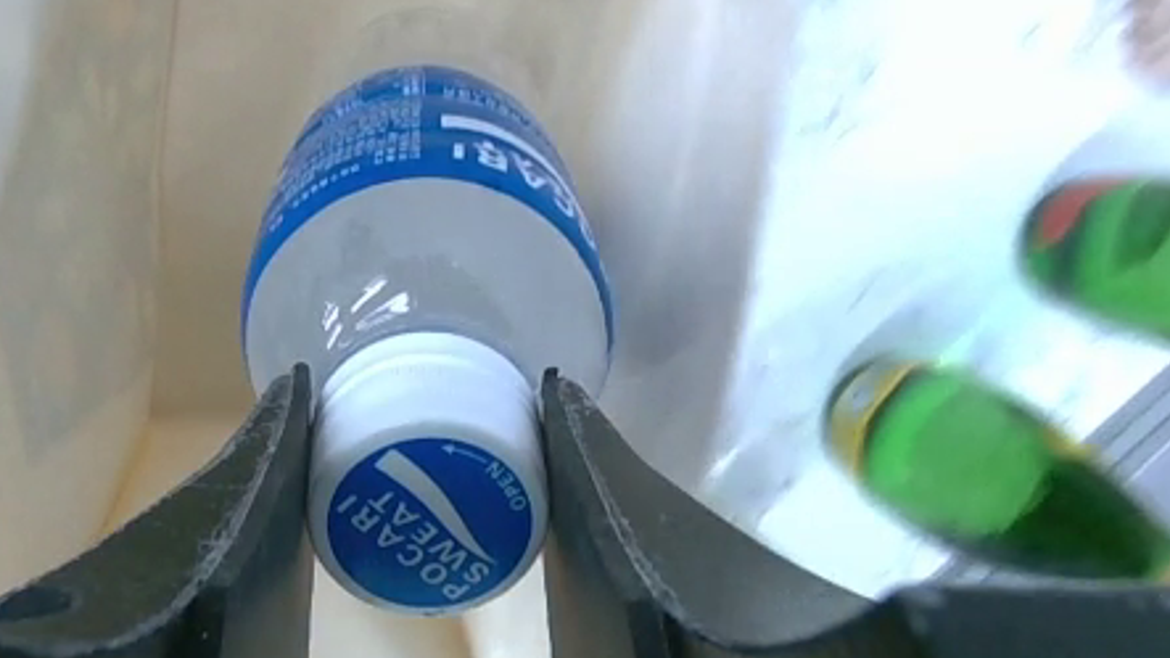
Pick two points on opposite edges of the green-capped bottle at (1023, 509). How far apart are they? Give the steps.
Actual size ≈ 5.1 cm
Endpoints: (993, 561), (1067, 438)
Size in the image = √((1067 - 993)² + (561 - 438)²) = 144 px
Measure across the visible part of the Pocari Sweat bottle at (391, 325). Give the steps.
Actual size ≈ 5.8 cm
Endpoints: (251, 379), (595, 249)
Size in the image = √((595 - 251)² + (379 - 249)²) = 368 px
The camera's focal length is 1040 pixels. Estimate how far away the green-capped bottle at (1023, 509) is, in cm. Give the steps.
Distance = focal length × actual size / size in the image = 1040 × 5.1 / 144 = 36.8 cm
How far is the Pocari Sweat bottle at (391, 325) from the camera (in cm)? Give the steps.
Distance = focal length × actual size / size in the image = 1040 × 5.8 / 368 = 16.4 cm
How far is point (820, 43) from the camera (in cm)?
44.4
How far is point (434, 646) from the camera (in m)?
0.26
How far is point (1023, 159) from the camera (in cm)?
46.6
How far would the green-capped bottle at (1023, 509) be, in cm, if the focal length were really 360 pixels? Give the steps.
Distance = focal length × actual size / size in the image = 360 × 5.1 / 144 = 12.7 cm
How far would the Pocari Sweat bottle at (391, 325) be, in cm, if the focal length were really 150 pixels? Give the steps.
Distance = focal length × actual size / size in the image = 150 × 5.8 / 368 = 2.4 cm
